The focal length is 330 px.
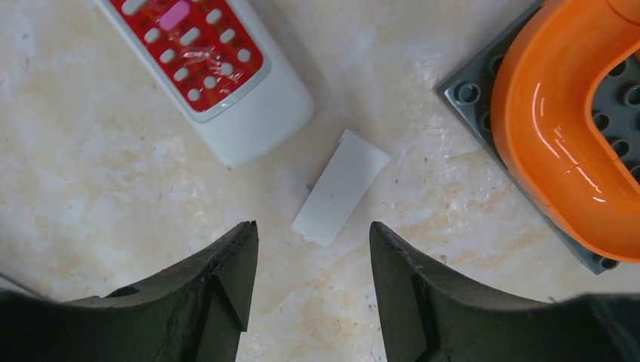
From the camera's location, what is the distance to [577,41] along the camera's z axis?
0.384 feet

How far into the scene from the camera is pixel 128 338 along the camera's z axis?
0.05 meters

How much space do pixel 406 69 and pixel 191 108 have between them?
0.329ft

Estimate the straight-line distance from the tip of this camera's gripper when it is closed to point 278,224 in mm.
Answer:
38

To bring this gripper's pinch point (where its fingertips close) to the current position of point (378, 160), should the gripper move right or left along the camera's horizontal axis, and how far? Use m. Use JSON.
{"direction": "right", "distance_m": 0.033}

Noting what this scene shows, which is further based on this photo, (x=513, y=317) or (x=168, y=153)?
(x=168, y=153)

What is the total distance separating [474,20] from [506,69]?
0.101 ft

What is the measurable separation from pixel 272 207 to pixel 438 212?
0.09 metres

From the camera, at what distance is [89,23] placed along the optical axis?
15.5 centimetres

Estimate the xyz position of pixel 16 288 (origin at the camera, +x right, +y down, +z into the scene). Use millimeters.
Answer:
(-197, 68, 209)

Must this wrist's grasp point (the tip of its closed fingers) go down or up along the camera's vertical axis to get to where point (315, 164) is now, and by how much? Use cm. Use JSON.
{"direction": "up", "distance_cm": 3.0}

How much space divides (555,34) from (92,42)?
202 millimetres

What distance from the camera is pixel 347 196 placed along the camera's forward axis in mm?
173

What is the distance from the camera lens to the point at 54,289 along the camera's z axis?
0.21 m

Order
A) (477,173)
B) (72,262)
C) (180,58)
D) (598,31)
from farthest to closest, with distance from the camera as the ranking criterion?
(72,262)
(477,173)
(180,58)
(598,31)

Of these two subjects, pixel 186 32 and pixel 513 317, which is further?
pixel 186 32

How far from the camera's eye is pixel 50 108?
0.559 ft

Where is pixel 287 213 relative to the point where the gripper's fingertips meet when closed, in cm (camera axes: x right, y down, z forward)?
(-1.4, -0.4, 3.0)

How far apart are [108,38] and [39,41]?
3.6 cm

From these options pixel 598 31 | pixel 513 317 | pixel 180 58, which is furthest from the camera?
pixel 180 58

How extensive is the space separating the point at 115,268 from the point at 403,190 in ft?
0.59

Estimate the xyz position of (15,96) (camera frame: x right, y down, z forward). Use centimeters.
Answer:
(-16.0, -4.6, 17.0)

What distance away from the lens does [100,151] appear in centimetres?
17.6

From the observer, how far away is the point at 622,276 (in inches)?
6.90

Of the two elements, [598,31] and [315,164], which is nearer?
[598,31]

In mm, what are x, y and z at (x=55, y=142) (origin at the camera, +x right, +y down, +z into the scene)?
(-145, -22, 177)

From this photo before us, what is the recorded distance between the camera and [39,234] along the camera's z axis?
19.8 cm
